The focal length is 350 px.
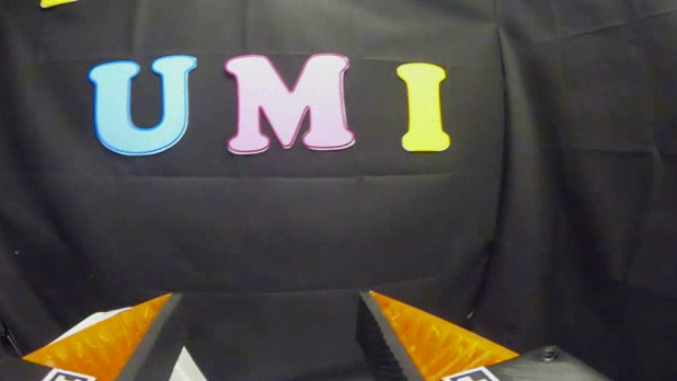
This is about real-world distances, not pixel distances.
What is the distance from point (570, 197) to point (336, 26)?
91.1cm

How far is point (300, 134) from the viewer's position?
94.7 cm

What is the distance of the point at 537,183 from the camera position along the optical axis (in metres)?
0.994

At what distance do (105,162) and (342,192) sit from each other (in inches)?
26.70

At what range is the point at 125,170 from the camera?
0.845m

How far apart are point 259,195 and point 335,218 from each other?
0.746 feet

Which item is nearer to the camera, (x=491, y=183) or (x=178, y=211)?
(x=178, y=211)

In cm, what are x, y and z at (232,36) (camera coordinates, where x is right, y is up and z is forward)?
(-28.8, 49.5, 87.3)

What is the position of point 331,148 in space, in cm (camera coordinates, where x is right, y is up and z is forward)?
(-1.8, 13.2, 96.6)

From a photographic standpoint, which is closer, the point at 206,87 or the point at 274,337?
the point at 206,87

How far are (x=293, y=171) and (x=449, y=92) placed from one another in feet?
1.824

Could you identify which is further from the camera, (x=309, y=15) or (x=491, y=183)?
(x=491, y=183)

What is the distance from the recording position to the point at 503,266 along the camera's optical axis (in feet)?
3.660

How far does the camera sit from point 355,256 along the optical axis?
103.9 centimetres

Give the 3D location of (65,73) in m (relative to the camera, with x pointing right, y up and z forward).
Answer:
(-0.798, 0.375, 0.752)

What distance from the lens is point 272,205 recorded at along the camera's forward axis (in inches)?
37.56

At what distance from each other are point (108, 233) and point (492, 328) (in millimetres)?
1386

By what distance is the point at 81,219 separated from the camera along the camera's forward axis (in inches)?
32.50

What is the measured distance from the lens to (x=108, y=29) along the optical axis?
2.530 ft

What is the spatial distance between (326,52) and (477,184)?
0.661 m

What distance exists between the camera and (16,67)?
68.5 cm
